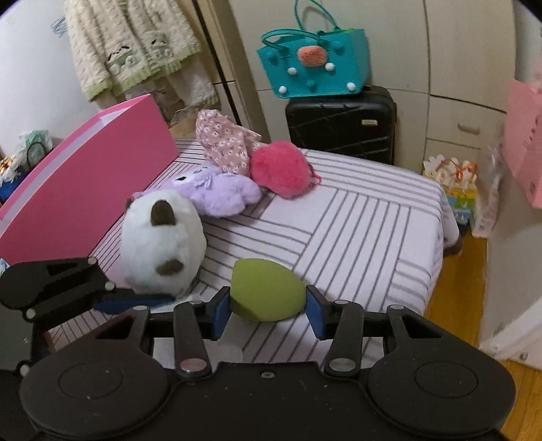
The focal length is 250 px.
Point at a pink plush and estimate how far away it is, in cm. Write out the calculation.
Pixel: (279, 167)
Opposite edges: (262, 146), (299, 195)
Size in the image = √((299 − 262)² + (195 − 146)²) = 61 px
Actual size ≈ 5.7 cm
Depth = focal length × actual size ÷ size in the image = 250 × 5.7 ÷ 61 = 23.4 cm
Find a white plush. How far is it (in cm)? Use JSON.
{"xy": [147, 247], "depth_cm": 14.7}
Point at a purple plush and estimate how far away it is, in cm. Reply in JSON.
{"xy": [217, 193], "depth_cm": 20.4}
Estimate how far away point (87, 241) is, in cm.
24.9
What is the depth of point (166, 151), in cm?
32.8
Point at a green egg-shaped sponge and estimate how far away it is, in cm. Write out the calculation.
Pixel: (266, 291)
Opposite edges: (268, 260), (268, 321)
Size in the image = 321 − 260 = 61 px
Actual size ≈ 3.7 cm
Depth = focal length × actual size ÷ size in the image = 250 × 3.7 ÷ 61 = 15.2 cm
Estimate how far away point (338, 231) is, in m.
0.194
